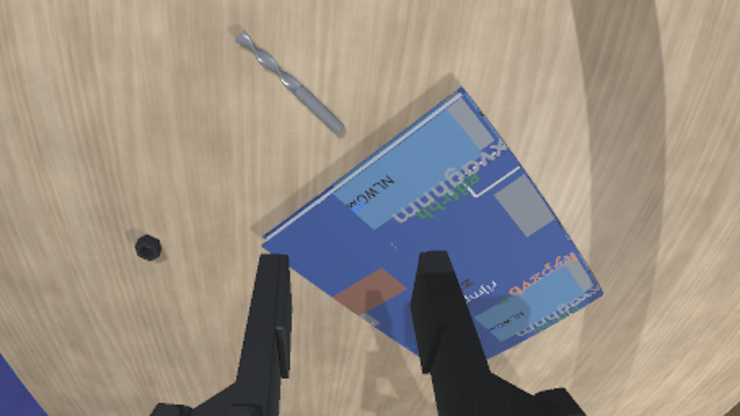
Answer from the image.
pointing line of jaws within 5 centimetres of the drill bit at (292, 85)
(yes/no)
yes
gripper to the book at (436, 208): go left or go right?
right
gripper axis vs the spot at pixel (154, 64): inside 5 centimetres? (yes/no)
no
Ignoring left-right and up-down, how far ahead of the fingers along the tool axis is the book at (436, 208)? In centimetres, please. Leave out the unit.
12.0
How far are the tips of the gripper jaws from the nut at (145, 250)? In centimetres, please. Leave out the unit.
21.7
Sideways adjustment for the spot at pixel (480, 230)? In centimetres, please. Leave out the unit. Positive means left.
-9.4
